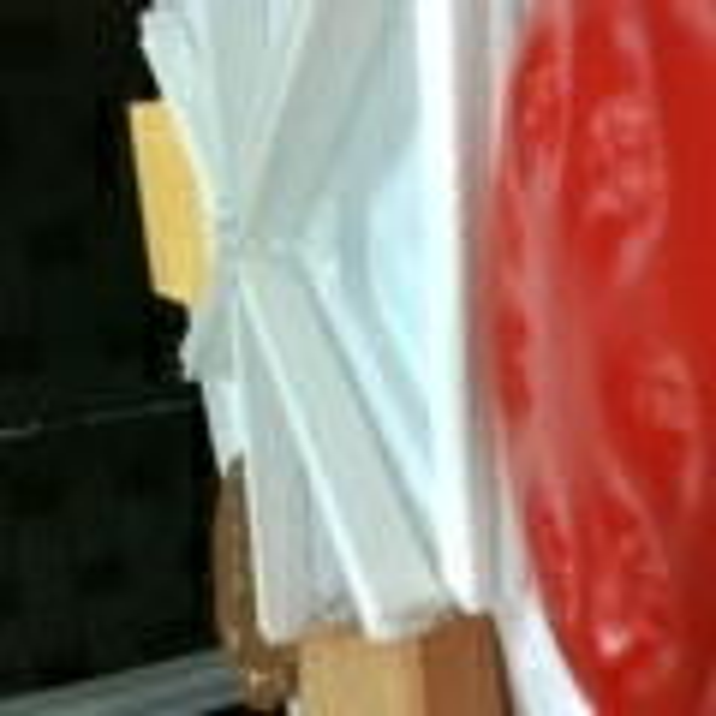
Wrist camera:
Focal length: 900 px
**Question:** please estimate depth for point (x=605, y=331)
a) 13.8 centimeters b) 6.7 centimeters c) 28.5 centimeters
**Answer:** b

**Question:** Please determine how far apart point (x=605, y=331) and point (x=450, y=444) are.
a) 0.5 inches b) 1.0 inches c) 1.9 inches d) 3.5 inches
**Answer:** c

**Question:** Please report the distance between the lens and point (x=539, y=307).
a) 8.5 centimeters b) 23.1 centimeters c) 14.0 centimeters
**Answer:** a

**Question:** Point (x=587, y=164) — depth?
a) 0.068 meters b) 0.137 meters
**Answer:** a

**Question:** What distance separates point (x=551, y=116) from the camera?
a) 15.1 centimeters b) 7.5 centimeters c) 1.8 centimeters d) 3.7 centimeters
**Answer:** b

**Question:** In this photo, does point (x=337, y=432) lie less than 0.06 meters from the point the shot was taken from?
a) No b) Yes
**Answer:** a

